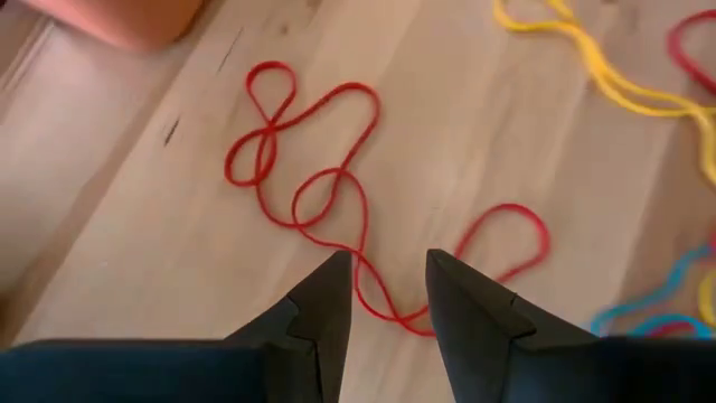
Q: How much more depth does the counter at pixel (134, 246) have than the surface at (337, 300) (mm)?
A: 82 mm
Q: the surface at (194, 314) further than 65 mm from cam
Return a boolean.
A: True
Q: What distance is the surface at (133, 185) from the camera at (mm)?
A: 161 mm
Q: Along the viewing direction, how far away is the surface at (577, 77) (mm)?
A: 174 mm
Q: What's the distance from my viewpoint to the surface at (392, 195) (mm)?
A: 162 mm
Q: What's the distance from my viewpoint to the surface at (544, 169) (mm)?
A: 165 mm
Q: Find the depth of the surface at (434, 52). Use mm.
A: 175 mm
